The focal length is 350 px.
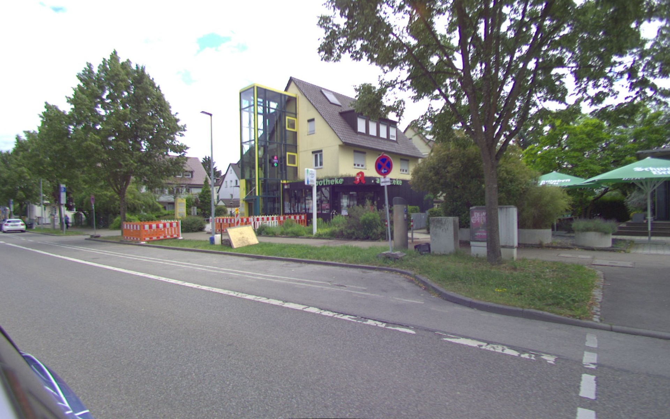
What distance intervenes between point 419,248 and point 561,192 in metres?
4.92

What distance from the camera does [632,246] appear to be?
1100cm

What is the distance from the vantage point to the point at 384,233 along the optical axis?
1577 cm

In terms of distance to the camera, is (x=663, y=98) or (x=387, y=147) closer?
(x=663, y=98)

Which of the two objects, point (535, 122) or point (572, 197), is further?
point (572, 197)

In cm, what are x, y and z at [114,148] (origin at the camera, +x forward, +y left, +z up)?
(2193, 1357, 368)

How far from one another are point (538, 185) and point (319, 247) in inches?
313

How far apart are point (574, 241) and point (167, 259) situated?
580 inches

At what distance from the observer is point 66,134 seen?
20.1m

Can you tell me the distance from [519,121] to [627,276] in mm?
3916

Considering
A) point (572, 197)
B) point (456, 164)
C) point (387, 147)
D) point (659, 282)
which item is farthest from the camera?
point (387, 147)

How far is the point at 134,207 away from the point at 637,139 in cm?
4437

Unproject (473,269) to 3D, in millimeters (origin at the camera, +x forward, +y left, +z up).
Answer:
(7845, -3238, -1334)

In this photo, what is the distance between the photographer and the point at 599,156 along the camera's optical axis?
791 inches

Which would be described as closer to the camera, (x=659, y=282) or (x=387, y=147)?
(x=659, y=282)

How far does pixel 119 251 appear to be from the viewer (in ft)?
50.7

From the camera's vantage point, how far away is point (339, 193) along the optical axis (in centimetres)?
2380

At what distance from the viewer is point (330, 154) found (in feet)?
84.6

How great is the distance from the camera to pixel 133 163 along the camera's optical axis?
2027cm

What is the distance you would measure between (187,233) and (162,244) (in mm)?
7344

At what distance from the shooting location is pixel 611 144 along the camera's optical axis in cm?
2099

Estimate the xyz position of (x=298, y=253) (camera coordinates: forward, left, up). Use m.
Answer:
(11.99, 1.07, -1.50)

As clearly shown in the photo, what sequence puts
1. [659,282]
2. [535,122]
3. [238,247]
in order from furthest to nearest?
[238,247] > [535,122] > [659,282]
